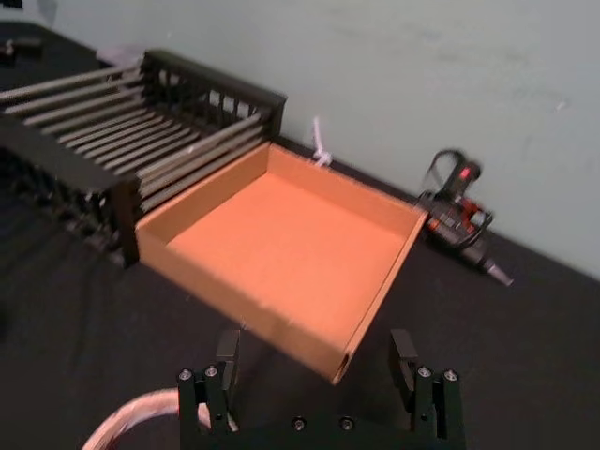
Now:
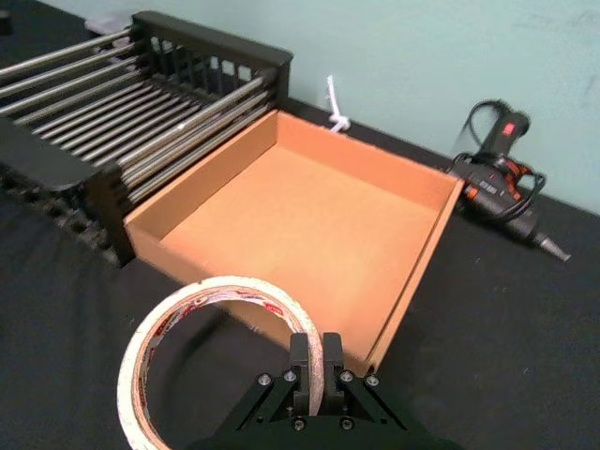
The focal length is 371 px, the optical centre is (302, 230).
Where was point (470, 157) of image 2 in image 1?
[432, 195]
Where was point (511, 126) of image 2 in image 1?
[467, 170]
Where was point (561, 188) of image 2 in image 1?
[506, 225]
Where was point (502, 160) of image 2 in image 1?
[458, 199]
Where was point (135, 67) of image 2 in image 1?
[141, 96]
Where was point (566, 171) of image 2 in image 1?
[511, 211]
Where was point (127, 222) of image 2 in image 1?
[138, 227]
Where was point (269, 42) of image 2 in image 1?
[264, 84]
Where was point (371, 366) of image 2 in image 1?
[346, 355]
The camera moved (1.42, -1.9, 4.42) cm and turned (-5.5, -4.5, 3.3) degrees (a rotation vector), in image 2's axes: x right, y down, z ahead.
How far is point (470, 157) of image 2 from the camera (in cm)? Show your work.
Match in image 1: (432, 195)
Lens distortion: small
Without the rotation = (432, 195) rotated by (5.5, 4.5, -3.3) degrees = (465, 148)
Shift in y = 148 − 157 = -9 px, too small to triangulate
Estimated depth ≈ 34.3 cm
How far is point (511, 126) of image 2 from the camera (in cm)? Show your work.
Match in image 1: (467, 170)
Lens distortion: small
Without the rotation = (467, 170) rotated by (5.5, 4.5, -3.3) degrees = (502, 119)
Shift in x = 502 − 511 = -9 px, too small to triangulate
Estimated depth ≈ 34.0 cm
